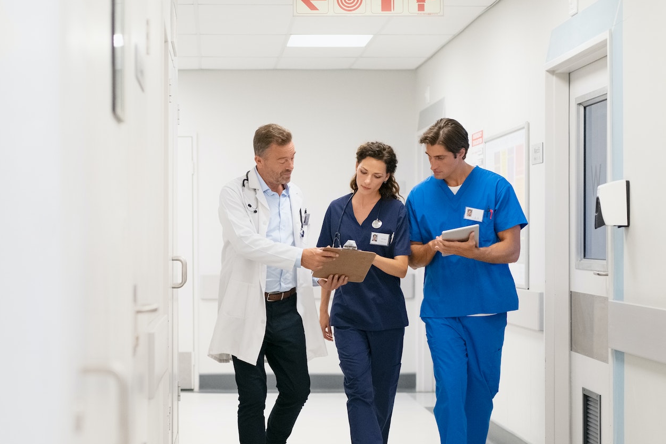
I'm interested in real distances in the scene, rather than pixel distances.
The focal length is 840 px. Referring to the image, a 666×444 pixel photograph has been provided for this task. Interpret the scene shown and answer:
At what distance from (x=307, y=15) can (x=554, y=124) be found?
1.37 meters

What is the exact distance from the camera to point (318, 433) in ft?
17.3

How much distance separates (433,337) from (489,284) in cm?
35

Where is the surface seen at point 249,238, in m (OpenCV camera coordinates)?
(-0.35, 0.07, 3.53)

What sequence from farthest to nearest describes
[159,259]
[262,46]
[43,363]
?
[262,46], [159,259], [43,363]

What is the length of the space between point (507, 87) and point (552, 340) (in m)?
1.56

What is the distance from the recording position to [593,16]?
12.8 ft

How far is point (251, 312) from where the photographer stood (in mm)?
3597

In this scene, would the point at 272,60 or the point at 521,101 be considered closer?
the point at 521,101

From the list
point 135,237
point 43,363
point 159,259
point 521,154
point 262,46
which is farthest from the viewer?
point 262,46

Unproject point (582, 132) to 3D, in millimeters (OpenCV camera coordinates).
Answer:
(1231, -438, 4333)

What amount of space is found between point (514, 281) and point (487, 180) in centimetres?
123

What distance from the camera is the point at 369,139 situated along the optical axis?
7352mm

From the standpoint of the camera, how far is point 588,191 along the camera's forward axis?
425 centimetres

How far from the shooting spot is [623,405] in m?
3.50

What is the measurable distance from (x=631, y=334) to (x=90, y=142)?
278cm

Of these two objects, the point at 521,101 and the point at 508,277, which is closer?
the point at 508,277

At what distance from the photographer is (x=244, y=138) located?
7.15 metres

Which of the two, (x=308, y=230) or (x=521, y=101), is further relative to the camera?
(x=308, y=230)

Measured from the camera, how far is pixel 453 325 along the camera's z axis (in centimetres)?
383

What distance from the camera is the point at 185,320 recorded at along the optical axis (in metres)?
7.16

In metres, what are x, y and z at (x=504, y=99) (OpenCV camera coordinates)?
(1.01, -0.72, 5.12)

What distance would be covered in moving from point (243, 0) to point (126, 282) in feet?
12.4
